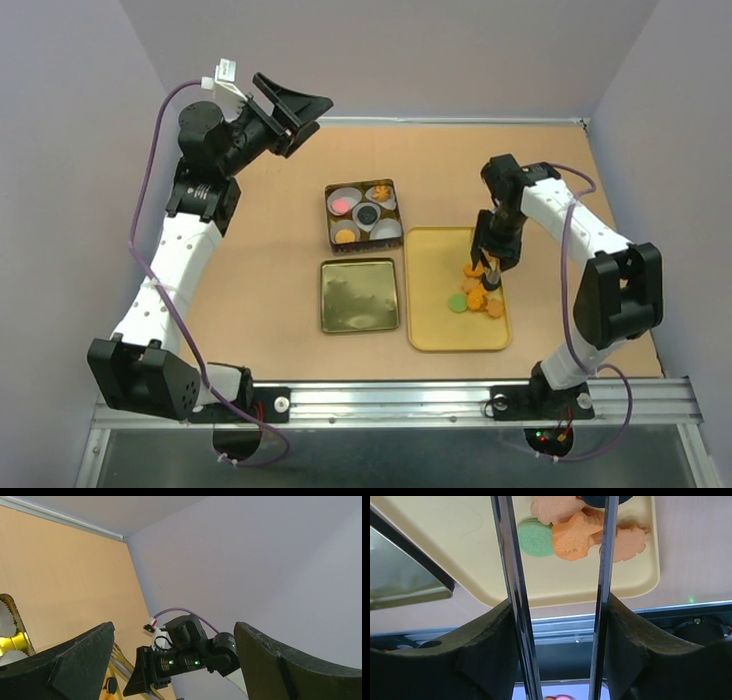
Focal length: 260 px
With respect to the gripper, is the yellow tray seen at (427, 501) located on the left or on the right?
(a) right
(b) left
b

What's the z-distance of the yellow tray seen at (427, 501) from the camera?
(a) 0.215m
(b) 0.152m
a

